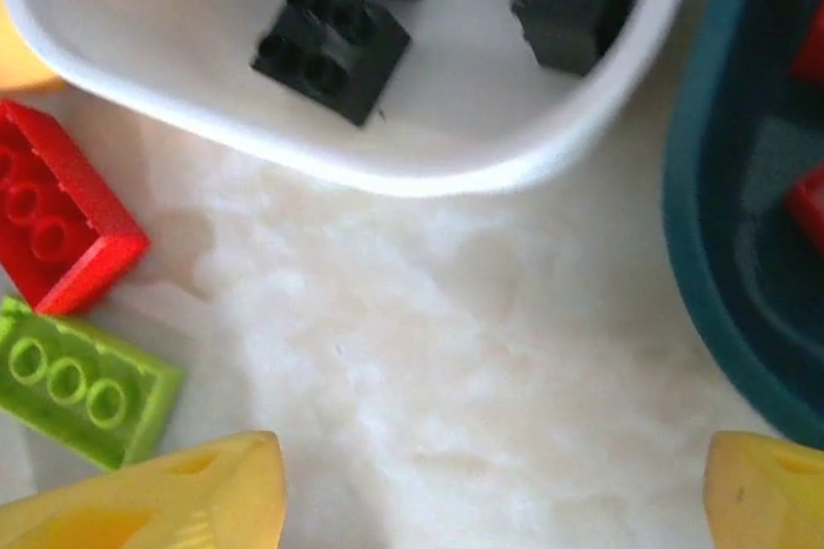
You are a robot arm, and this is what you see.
Rotate this image 180 degrees: would the lime green lego near x=79, y=385 then appear lower than the red lego near x=64, y=237?
Answer:
No.
Reading the picture as a north-up map, is the lime green lego near x=79, y=385 further north than the red lego near x=64, y=237?
Answer:
No.
